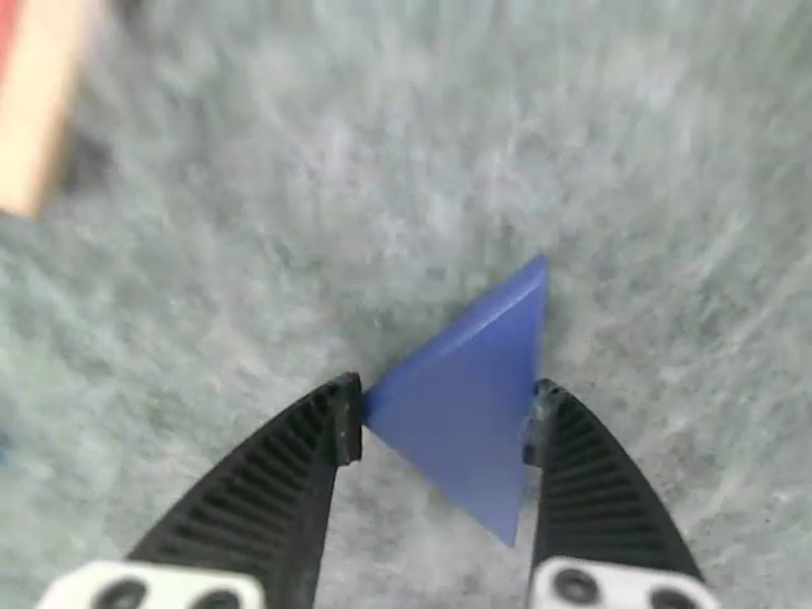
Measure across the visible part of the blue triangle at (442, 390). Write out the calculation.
Actual span ≈ 3.1 cm
Endpoints: (379, 383), (531, 401)
Span in the image = √((531 − 379)² + (401 − 383)²) = 153 px
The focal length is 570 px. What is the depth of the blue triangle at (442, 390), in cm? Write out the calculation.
Distance = focal length × actual span / span in the image = 570 × 3.1 / 153 = 11.5 cm
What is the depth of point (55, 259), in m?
0.112
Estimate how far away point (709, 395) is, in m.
0.127
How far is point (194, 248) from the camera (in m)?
0.111
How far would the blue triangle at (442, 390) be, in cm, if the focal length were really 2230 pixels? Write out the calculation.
Distance = focal length × actual span / span in the image = 2230 × 3.1 / 153 = 45.2 cm
